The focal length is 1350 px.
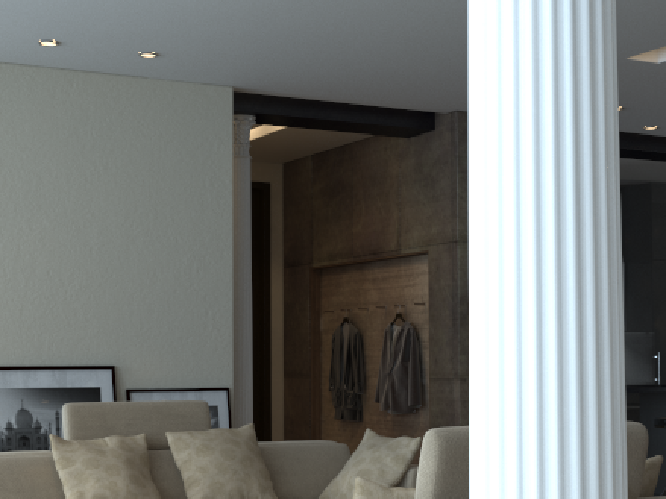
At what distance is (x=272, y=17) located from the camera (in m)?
7.29

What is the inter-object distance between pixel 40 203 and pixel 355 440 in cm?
398

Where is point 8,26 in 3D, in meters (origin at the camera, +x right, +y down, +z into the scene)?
(-1.78, -1.22, 7.51)

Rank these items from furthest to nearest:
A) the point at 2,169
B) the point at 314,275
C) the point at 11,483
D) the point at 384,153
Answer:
the point at 314,275
the point at 384,153
the point at 2,169
the point at 11,483

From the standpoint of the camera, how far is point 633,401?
13375 mm

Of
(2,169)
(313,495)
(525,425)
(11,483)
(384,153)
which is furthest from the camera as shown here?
(384,153)

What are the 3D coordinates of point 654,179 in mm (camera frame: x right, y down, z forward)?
(3274, -710, 13602)

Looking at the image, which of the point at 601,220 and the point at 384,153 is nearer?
the point at 601,220

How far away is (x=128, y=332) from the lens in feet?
28.2

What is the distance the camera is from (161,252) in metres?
8.75

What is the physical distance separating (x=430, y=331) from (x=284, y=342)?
251 cm

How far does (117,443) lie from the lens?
681 centimetres

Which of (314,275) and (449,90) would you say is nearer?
(449,90)

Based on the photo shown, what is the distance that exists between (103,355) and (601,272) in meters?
7.30

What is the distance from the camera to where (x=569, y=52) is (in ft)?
4.76

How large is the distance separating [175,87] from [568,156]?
7616 mm

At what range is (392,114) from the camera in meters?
9.99

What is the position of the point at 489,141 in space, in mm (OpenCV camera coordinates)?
(172, -118, 1478)

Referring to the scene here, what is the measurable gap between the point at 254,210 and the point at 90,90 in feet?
12.9

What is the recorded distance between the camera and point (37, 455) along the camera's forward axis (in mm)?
6734

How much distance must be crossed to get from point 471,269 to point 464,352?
8.34 metres

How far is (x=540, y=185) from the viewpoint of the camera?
144 cm

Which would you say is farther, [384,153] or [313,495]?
[384,153]
